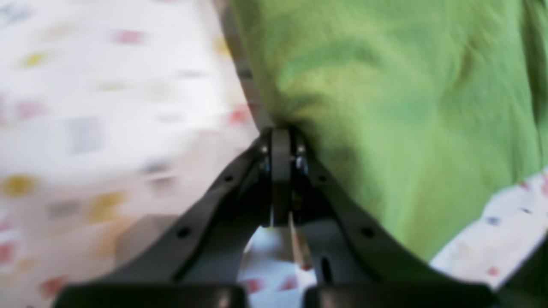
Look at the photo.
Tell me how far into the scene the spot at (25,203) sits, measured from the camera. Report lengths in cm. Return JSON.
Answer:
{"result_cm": 8.7}
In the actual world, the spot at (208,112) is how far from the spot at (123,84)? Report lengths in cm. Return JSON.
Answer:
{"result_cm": 3.5}
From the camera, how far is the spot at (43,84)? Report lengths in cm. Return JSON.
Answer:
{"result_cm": 8.7}
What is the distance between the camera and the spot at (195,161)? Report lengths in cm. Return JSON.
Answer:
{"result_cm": 10.4}
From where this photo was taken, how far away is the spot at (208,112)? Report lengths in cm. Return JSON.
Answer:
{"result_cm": 10.5}
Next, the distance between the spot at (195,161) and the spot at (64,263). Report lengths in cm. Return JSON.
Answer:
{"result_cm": 6.4}
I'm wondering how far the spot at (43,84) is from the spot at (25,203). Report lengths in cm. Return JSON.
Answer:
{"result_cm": 4.6}
